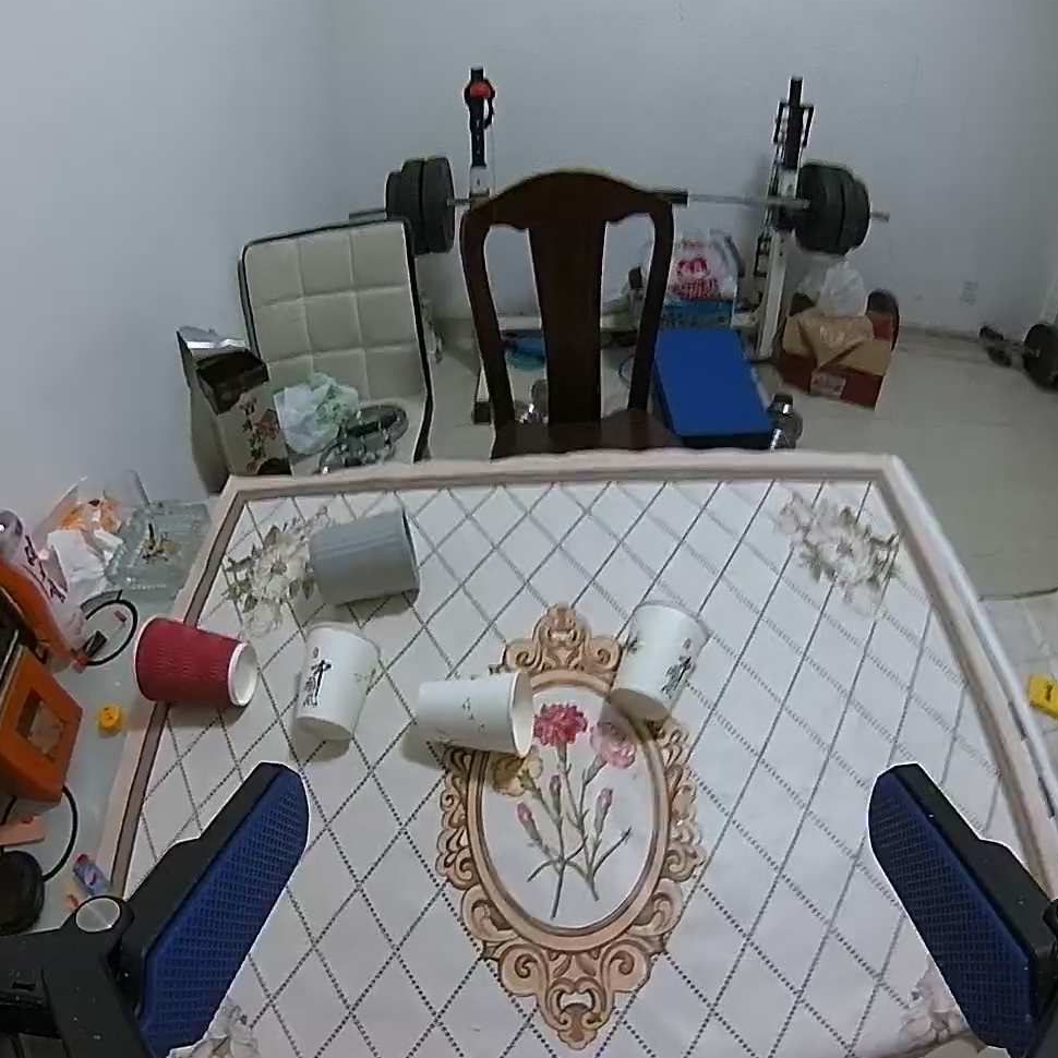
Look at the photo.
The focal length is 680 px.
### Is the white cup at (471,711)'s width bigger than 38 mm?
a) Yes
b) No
a) Yes

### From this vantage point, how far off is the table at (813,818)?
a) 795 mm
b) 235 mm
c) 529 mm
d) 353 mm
c) 529 mm

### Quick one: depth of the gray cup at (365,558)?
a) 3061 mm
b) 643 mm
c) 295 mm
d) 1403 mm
b) 643 mm

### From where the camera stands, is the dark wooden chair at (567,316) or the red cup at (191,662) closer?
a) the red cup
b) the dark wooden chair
a) the red cup

